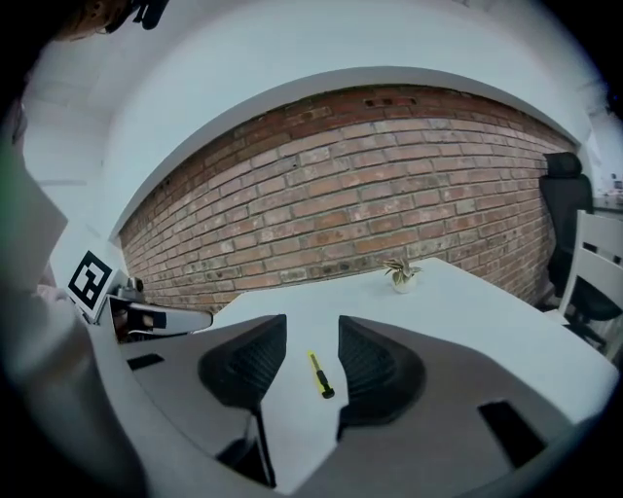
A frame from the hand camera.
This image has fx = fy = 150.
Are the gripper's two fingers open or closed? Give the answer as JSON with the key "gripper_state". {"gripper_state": "open"}
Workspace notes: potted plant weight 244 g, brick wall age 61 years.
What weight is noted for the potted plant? The potted plant's weight is noted as 244 g.
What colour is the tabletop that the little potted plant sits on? The tabletop is white.
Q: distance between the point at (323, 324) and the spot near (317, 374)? Close to 12.4 centimetres.
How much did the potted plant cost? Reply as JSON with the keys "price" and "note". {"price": null, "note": "The photo doesn't show what the plant cost, so I can't tell."}
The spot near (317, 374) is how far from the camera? Close to 17.8 centimetres.
